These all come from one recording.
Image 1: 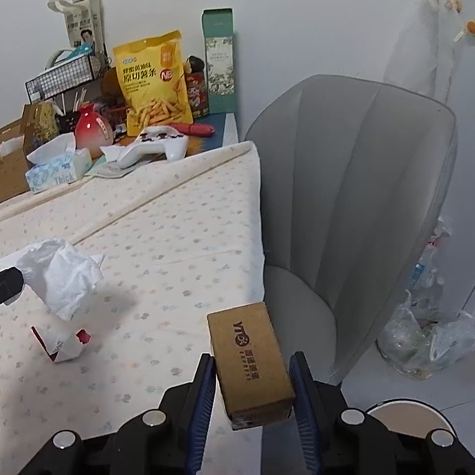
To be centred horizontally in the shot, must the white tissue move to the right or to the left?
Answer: Right.
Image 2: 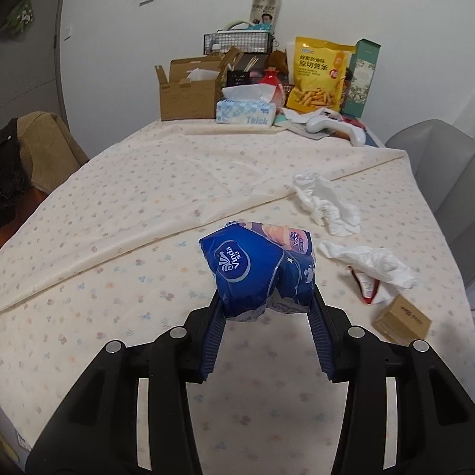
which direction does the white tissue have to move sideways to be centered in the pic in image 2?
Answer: Left.
